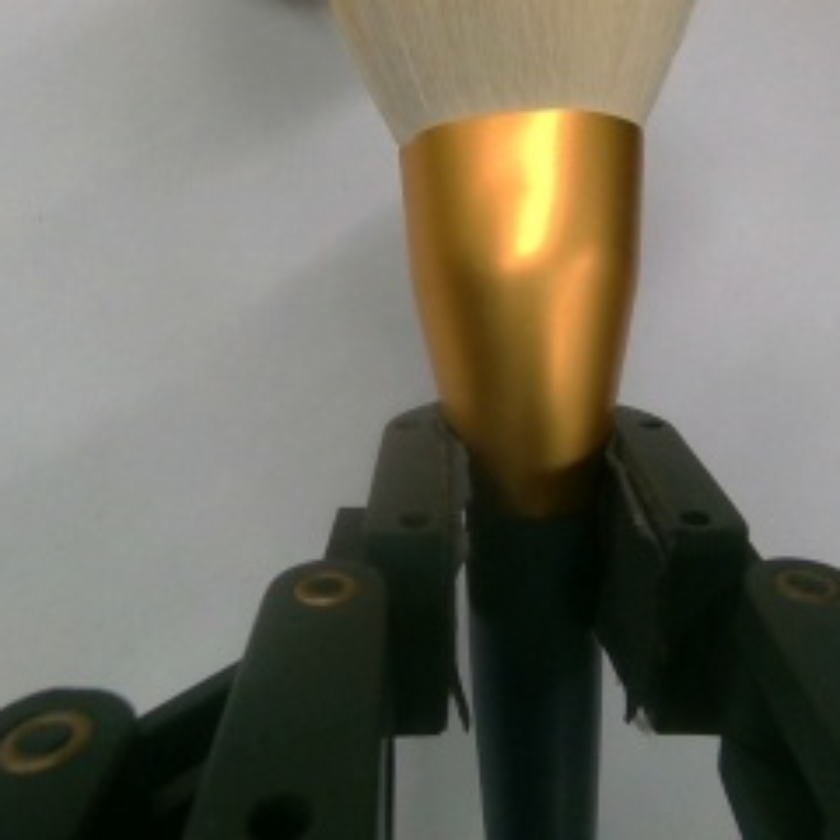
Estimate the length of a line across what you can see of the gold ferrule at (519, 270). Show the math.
Real span ≈ 3.8 cm
Endpoints: (519, 113), (519, 512)
Span in the image = 512 − 113 = 399 px
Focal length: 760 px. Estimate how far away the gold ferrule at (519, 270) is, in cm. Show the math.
Distance from the camera = focal length × real span ÷ span in the image = 760 × 3.8 ÷ 399 = 7.2 cm
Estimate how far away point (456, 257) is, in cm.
7.3
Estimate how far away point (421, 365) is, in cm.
15.7
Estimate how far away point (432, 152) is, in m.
0.072
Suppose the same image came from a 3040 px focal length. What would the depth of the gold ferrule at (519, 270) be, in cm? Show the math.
Distance from the camera = focal length × real span ÷ span in the image = 3040 × 3.8 ÷ 399 = 29.0 cm
